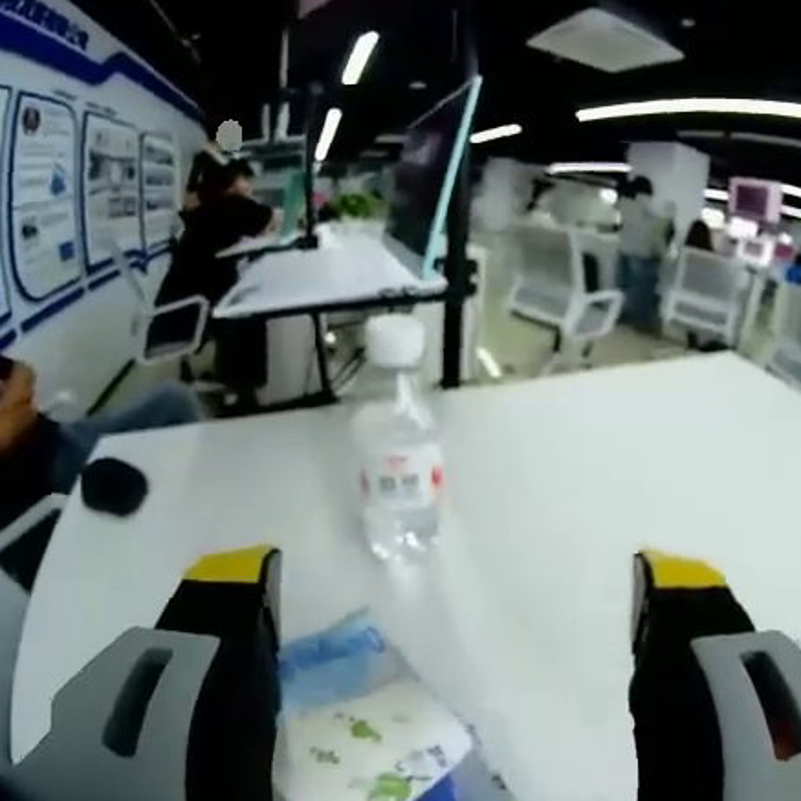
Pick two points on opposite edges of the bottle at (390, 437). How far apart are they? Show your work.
Actual span ~ 5.0 cm
Opposite edges: (355, 442), (437, 432)
Apparent span = sqrt((437 - 355)**2 + (442 - 432)**2) = 83 px
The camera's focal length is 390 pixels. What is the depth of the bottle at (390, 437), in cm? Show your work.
Distance = focal length * actual span / apparent span = 390 * 5.0 / 83 = 23.5 cm
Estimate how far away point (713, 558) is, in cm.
26.3
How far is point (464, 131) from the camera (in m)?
0.350
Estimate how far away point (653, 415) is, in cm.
48.4
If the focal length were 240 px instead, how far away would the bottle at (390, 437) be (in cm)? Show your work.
Distance = focal length * actual span / apparent span = 240 * 5.0 / 83 = 14.5 cm
